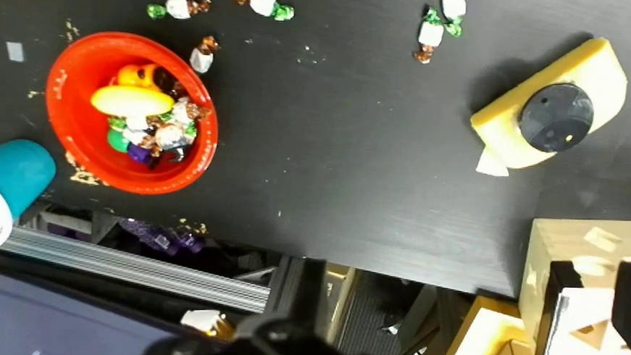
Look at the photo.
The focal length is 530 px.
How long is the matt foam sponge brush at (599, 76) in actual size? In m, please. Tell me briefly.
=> 0.168 m end to end.
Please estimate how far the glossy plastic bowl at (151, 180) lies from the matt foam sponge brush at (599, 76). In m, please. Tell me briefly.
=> approx 0.484 m
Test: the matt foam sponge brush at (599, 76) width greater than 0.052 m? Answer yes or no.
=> Yes.
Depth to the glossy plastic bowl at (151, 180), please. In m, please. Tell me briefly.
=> The depth is 0.590 m.
